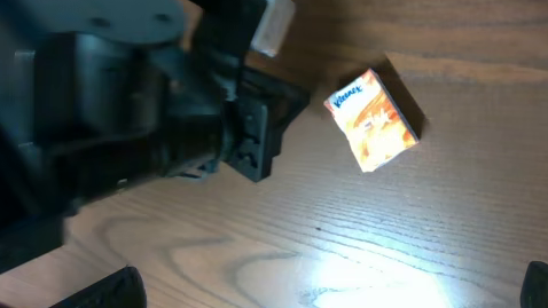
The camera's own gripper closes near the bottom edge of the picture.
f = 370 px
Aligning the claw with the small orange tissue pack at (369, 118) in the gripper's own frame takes 3.4 cm right and 2.4 cm down.
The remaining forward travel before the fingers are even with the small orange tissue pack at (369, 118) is 22.4 cm.
